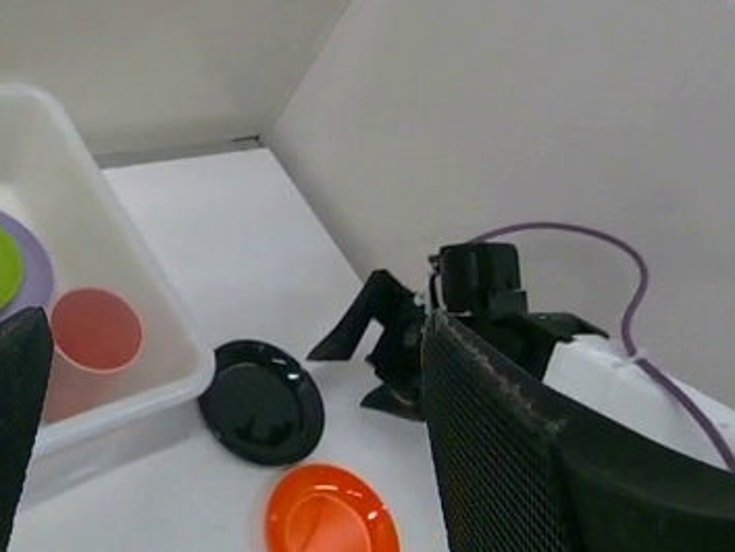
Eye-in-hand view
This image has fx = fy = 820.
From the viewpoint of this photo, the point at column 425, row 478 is 97 centimeters away.
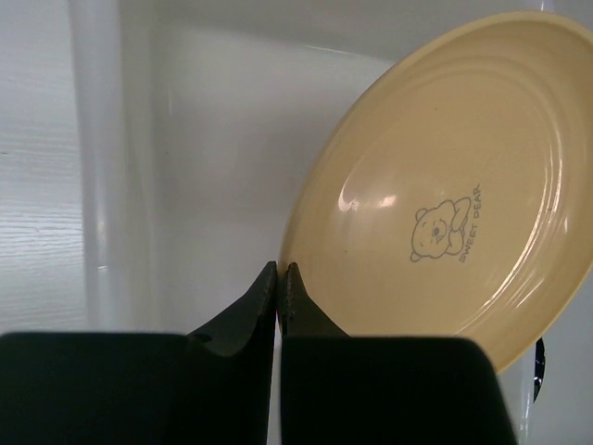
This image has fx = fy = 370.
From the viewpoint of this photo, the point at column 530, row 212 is 20 centimeters away.
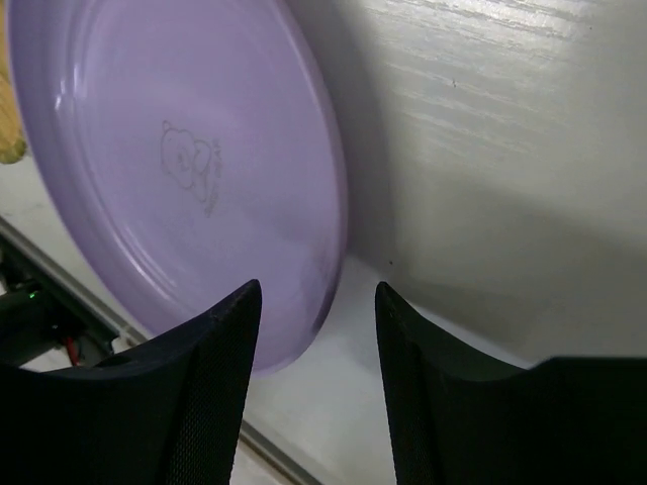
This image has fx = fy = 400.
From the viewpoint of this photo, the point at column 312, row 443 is 22 centimeters away.
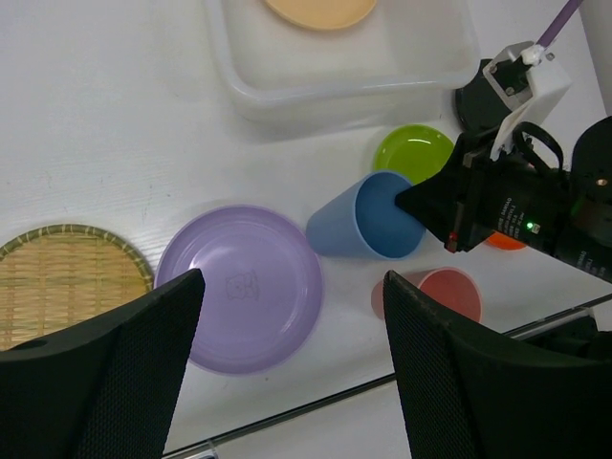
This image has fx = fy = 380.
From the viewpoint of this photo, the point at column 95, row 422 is 7 centimeters away.
